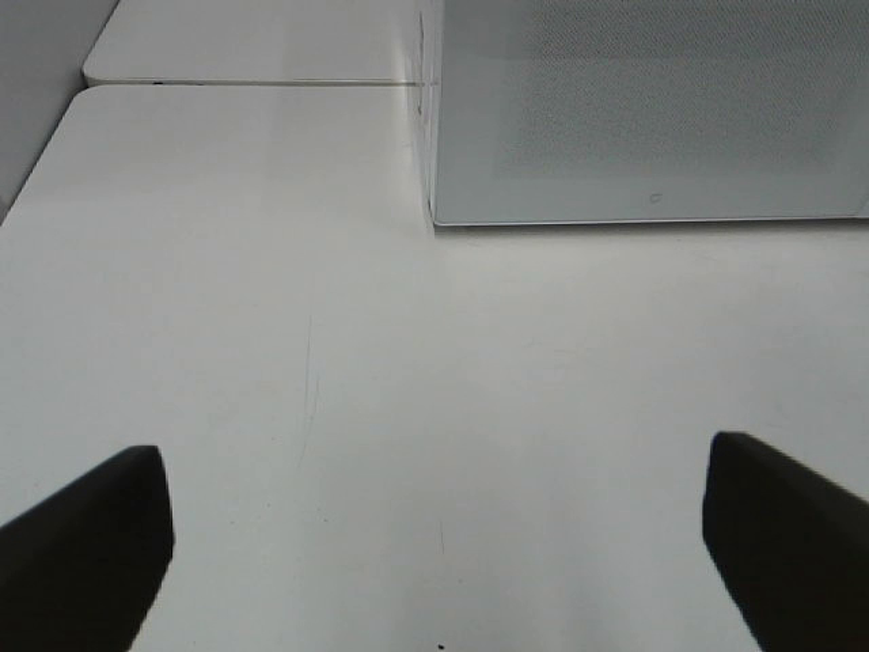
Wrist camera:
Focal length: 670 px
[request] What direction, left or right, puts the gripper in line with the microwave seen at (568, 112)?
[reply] Right.
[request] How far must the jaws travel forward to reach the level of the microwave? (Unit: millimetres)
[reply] 373 mm.
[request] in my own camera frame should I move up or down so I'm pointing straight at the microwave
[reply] Up.
